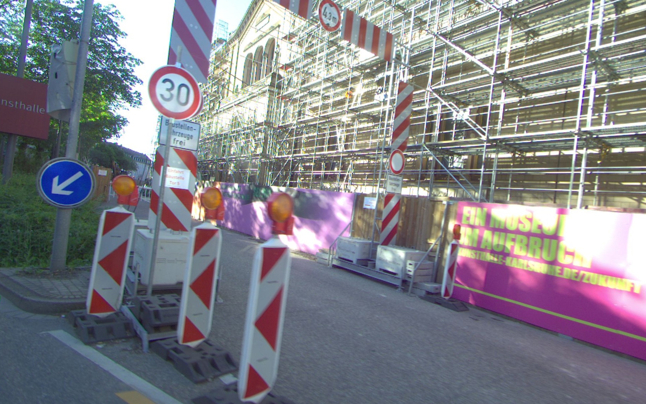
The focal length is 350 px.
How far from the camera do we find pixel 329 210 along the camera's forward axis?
10.7m

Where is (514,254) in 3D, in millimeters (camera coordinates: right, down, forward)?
(3519, 937, 6383)

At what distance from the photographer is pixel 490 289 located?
6635 mm

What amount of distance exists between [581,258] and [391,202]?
12.9 feet

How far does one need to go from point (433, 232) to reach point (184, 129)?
18.4 feet

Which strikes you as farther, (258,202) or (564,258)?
(258,202)

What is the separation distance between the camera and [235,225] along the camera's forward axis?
1517cm

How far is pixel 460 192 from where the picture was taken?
1448 centimetres

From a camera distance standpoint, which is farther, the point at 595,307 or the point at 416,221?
the point at 416,221

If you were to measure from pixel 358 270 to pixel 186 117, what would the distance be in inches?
218

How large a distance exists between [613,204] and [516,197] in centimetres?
283

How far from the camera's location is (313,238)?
1106 cm

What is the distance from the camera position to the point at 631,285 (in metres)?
5.00

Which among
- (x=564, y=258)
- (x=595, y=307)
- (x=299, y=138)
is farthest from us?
(x=299, y=138)

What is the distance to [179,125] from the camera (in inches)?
187

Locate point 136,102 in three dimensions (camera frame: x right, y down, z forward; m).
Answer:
(-10.98, -5.66, 21.00)

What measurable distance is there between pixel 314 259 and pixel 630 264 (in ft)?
23.0

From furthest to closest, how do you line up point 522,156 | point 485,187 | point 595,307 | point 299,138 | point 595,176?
1. point 299,138
2. point 485,187
3. point 522,156
4. point 595,176
5. point 595,307

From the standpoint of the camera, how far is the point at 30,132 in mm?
9448

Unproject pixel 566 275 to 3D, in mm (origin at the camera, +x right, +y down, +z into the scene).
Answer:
(3973, 1156, 5657)

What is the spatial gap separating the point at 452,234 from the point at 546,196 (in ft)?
21.6

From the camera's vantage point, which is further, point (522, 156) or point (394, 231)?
point (522, 156)

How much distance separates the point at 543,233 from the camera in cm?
602
